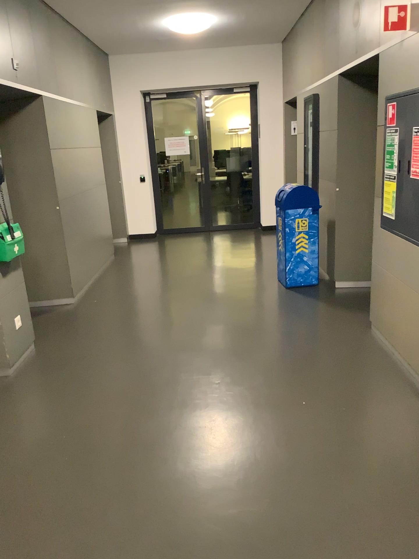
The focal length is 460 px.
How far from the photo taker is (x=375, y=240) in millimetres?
3658

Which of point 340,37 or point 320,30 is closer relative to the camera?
point 340,37

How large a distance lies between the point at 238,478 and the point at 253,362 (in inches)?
47.3

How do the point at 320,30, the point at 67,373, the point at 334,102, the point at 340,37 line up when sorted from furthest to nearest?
the point at 320,30 → the point at 334,102 → the point at 340,37 → the point at 67,373

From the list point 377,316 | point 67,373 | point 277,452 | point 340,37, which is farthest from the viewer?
point 340,37

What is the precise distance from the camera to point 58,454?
2467 millimetres

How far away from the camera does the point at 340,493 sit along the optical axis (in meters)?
2.07

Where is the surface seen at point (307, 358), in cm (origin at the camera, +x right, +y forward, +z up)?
(72, 336, -61)

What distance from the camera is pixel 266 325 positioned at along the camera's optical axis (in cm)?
400

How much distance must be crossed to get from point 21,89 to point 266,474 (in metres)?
3.45

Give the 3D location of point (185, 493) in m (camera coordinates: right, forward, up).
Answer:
(-0.11, 2.13, -1.01)

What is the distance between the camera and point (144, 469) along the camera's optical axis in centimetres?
231

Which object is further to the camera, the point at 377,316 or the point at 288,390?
the point at 377,316

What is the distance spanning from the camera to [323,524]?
1.92 meters

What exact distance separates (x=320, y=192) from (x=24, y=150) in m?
2.98

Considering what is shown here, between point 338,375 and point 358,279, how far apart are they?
1944 millimetres

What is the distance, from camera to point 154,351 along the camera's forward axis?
362cm

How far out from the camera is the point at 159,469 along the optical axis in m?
2.31

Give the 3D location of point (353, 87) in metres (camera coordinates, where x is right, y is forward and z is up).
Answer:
(1.36, 4.35, 1.74)

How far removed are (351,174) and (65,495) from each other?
371 cm

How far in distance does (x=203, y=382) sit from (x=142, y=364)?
0.55 meters

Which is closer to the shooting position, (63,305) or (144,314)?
(144,314)

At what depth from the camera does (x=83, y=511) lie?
207cm
